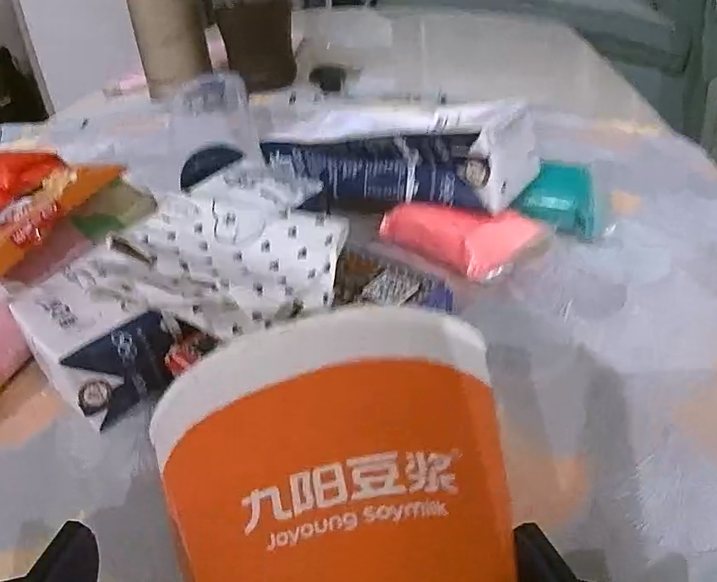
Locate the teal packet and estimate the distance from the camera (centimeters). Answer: x=560, y=198, 23.3 cm
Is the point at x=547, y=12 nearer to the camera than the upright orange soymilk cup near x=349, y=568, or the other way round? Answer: the upright orange soymilk cup near x=349, y=568
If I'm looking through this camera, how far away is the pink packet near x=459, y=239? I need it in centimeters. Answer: approx. 20.9 cm
